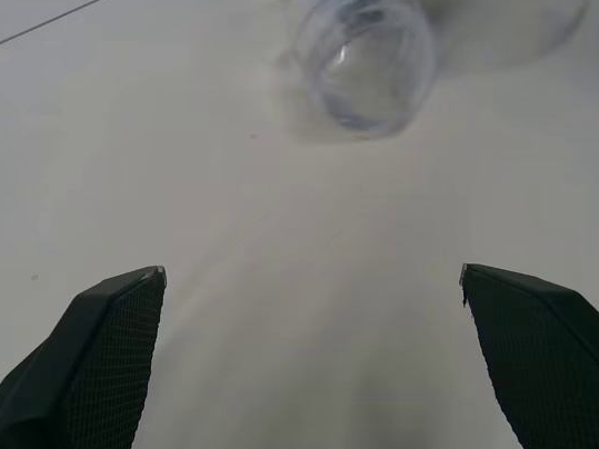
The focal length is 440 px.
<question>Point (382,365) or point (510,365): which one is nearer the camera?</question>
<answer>point (510,365)</answer>
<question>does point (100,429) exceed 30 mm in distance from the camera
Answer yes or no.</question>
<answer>yes</answer>
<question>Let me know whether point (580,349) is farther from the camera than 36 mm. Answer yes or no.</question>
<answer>yes</answer>
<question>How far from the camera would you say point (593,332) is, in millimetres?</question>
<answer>68</answer>
